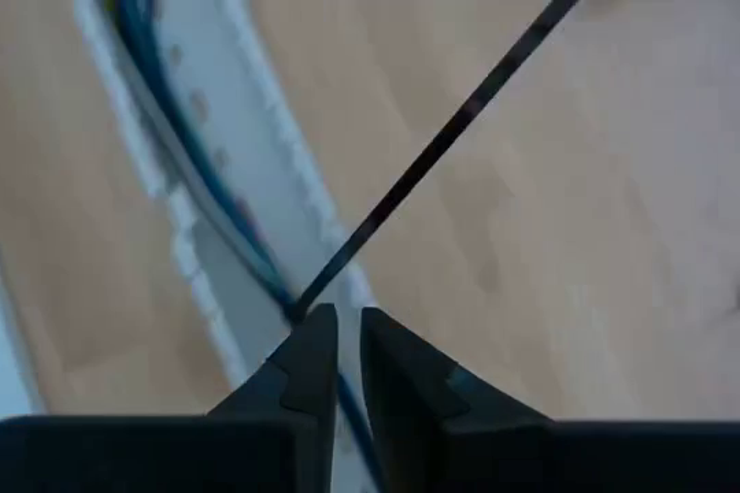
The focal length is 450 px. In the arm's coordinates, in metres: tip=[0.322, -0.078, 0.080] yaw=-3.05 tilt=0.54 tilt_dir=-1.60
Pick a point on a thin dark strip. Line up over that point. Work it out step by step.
Thin dark strip: at (540, 29)
Spot straight below the gripper: (318, 326)
Error right in the image ≈ 0.104 m
Error up in the image ≈ 0.138 m
Image right, in the arm's axes = (cos(yaw), sin(yaw)) = (cos(-3.05), sin(-3.05)) = (-0.996, -0.091)
Image up, in the arm's axes = (-sin(yaw), cos(yaw)) = (0.091, -0.996)
Move = error right × image right + error up × image up = 0.104 × (-0.996, -0.091) + 0.138 × (0.091, -0.996) = (-0.091, -0.147) m
Goal = tip + move = (0.322, -0.078) + (-0.091, -0.147) = (0.231, -0.225) m
Distance to move = √((-0.091)² + (-0.147)²) = 0.173 m
Lined up before the move (within 0.02 m)? 0.173 ≥ 0.02, so no
